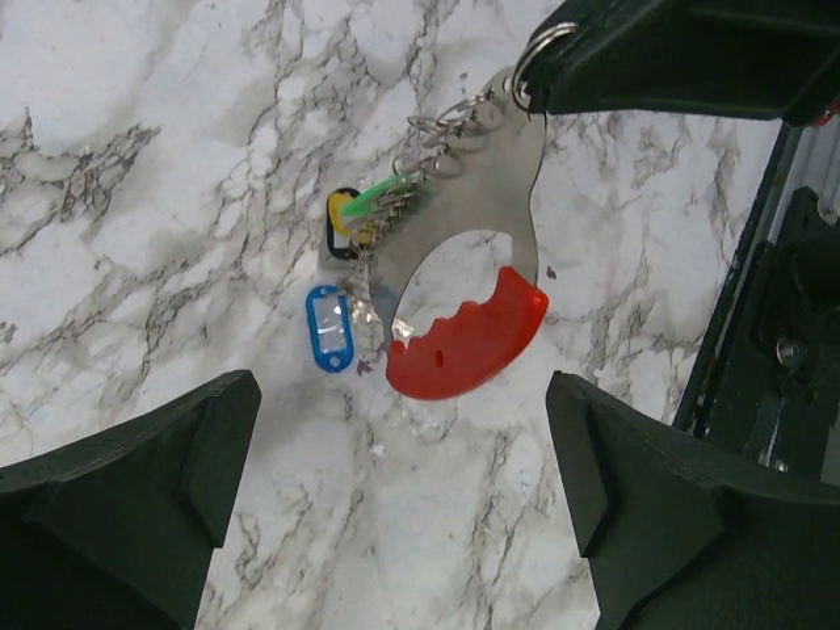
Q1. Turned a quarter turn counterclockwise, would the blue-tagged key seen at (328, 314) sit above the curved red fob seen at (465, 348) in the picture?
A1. no

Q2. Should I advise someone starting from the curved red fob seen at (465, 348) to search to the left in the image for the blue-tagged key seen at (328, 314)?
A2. yes

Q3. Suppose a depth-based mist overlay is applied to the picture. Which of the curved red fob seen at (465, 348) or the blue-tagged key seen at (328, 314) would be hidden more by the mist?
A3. the blue-tagged key

